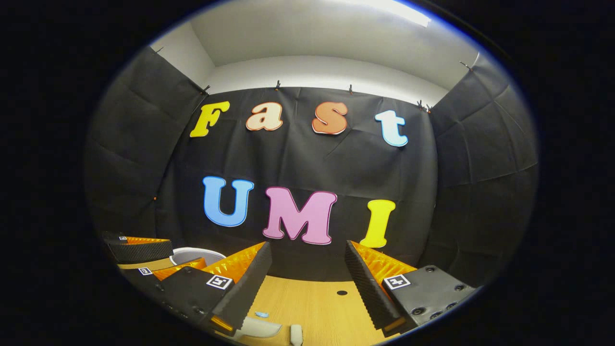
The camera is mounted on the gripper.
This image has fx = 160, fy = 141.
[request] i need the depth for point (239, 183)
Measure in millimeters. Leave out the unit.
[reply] 778
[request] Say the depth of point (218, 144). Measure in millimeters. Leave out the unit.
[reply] 834
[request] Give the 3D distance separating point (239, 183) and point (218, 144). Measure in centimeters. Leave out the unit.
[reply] 33.3
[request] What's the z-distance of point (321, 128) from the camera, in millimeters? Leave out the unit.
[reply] 832
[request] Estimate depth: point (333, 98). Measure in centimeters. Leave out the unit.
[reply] 93.3
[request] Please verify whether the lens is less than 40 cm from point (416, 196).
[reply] no
